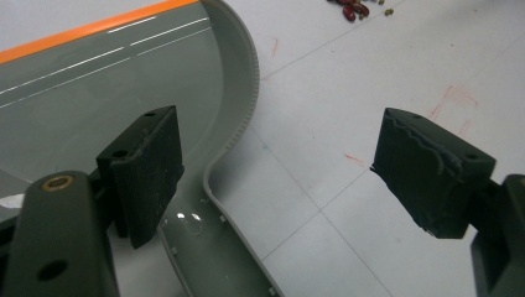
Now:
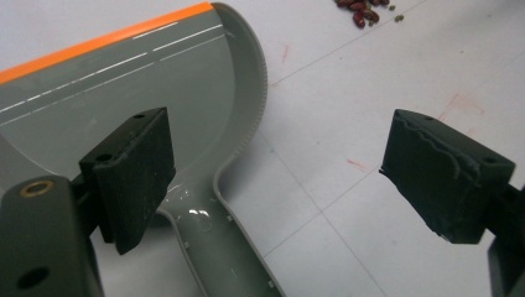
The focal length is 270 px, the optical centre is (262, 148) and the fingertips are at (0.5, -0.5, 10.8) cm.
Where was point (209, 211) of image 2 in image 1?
[200, 213]
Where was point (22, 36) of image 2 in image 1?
out of view
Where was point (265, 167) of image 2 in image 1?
[258, 164]
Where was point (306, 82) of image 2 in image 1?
[298, 75]
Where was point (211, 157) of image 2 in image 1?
[199, 155]
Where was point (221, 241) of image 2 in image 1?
[213, 245]
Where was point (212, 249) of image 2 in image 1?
[204, 254]
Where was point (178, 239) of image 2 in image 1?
[165, 245]
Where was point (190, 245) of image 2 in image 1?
[177, 251]
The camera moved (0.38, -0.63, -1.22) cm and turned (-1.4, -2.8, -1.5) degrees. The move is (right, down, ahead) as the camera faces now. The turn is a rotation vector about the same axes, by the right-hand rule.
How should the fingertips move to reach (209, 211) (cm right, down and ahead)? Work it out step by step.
In image 1: (200, 213)
Lens distortion: small
Without the rotation = (200, 213) rotated by (1.4, 2.8, 1.5) degrees = (212, 204)
Disparity in y = 204 - 211 = -7 px, too small to triangulate
Estimated depth ≈ 13.3 cm
Right of the camera = (x - centre x) × depth / focal length = (209 - 262) × 13.3 / 270 = -2.6 cm
Down from the camera = (y - centre y) × depth / focal length = (211 - 148) × 13.3 / 270 = 3.1 cm
Offset = (right, down, depth) - fingertips = (-2.6, 3.1, 13.3) - (0.5, -0.5, 10.8) = (-3.1, 3.6, 2.5) cm
If I closed now, would that point be between the fingertips? no
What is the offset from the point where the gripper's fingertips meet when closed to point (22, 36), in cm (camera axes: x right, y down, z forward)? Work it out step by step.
In image 1: out of view, so can't triangulate
Estimated depth ≈ 19.5 cm
Right of the camera ≈ -17.5 cm
Down from the camera ≈ -8.2 cm
Offset = (right, down, depth) - fingertips = (-17.5, -8.2, 19.5) - (0.5, -0.5, 10.8) = (-18.0, -7.7, 8.7) cm
If I closed now, would that point be between the fingertips? no
